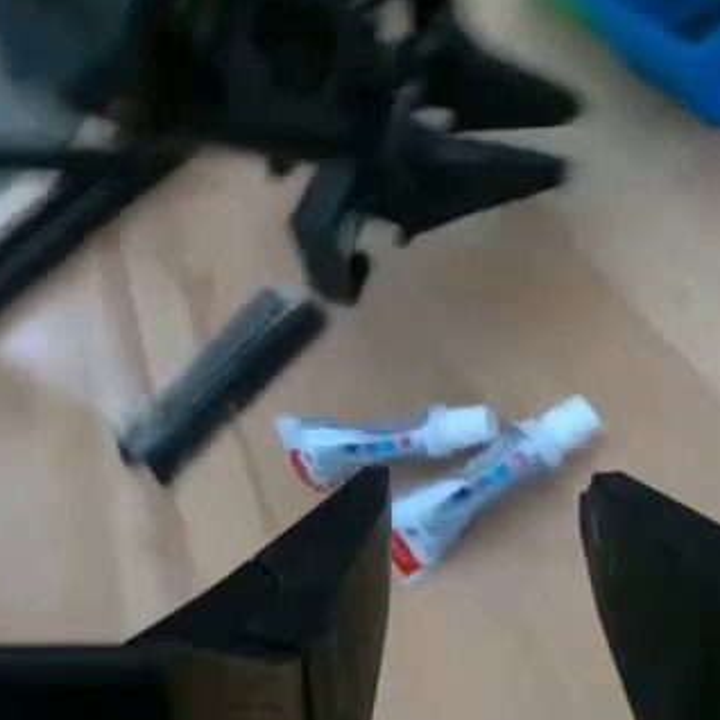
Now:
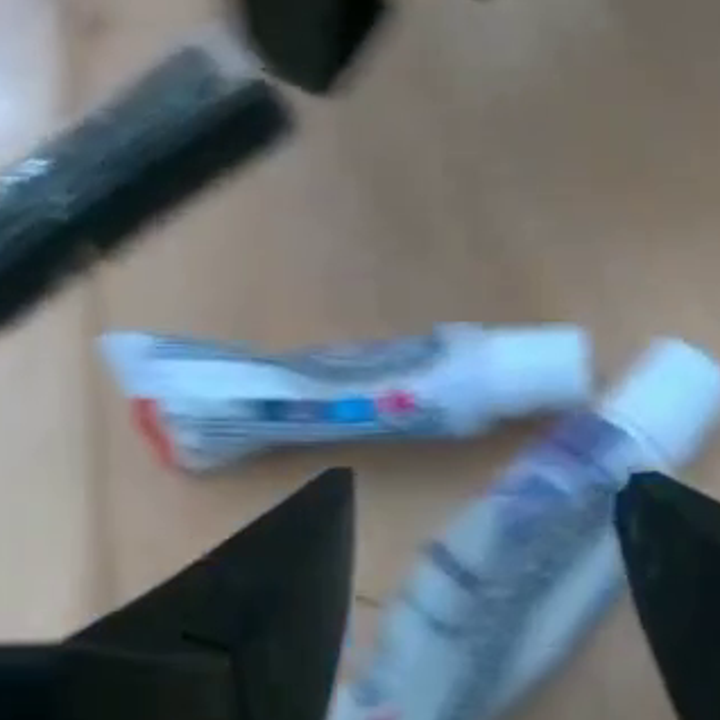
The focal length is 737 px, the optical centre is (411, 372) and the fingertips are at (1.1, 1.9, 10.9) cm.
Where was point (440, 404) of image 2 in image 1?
[427, 441]
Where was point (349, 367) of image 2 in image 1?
[386, 429]
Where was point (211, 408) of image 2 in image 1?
[324, 450]
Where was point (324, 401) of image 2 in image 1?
[373, 443]
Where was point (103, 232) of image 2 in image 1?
[237, 396]
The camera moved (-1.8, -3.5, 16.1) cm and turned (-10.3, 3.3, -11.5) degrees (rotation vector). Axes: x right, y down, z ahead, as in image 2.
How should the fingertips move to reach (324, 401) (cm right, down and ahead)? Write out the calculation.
Match in image 1: (373, 443)
Lens distortion: small
Corrected for the turn = (373, 443) rotated by (10.3, -3.3, 11.5) degrees = (330, 298)
Parallax in y = 298 - 401 = -103 px
Pixels from centre = 298 - 372 = -74 px
Depth = (focal length * move down - pixels from centre * move ahead) / parallax = (737 * (-3.5) - (-74) * 16.1) / (-103) = (-2579.5 - (-1191.4)) / (-103) = -1388.1 / (-103) = 13.5 cm
Right of the camera = (x - centre x) * depth / focal length = (324 - 411) * 13.5 / 737 = -1.6 cm
Down from the camera = (y - centre y) * depth / focal length = (401 - 372) * 13.5 / 737 = 0.5 cm
From the fingertips = (right, down, depth) - fingertips = (-1.6, 0.5, 13.5) - (1.1, 1.9, 10.9) = (-2.7, -1.4, 2.6) cm
Between the fingers? no
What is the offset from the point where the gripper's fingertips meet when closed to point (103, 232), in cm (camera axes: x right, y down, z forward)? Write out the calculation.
Match in image 1: (237, 396)
Lens distortion: small
Corrected for the turn = (237, 396) rotated by (10.3, -3.3, 11.5) degrees = (201, 222)
Parallax in x = 201 - 103 = 98 px
Pixels from centre = 201 - 411 = -210 px
Depth = (focal length * move right - pixels from centre * move ahead) / parallax = (737 * (-1.8) - (-210) * 16.1) / 98 = (-1326.6 - (-3381)) / 98 = 2054.4 / 98 = 21.0 cm
Right of the camera = (x - centre x) * depth / focal length = (103 - 411) * 21.0 / 737 = -8.8 cm
Down from the camera = (y - centre y) * depth / focal length = (232 - 372) * 21.0 / 737 = -4.0 cm
From the fingertips = (right, down, depth) - fingertips = (-8.8, -4.0, 21.0) - (1.1, 1.9, 10.9) = (-9.9, -5.9, 10.1) cm
Between the fingers? no
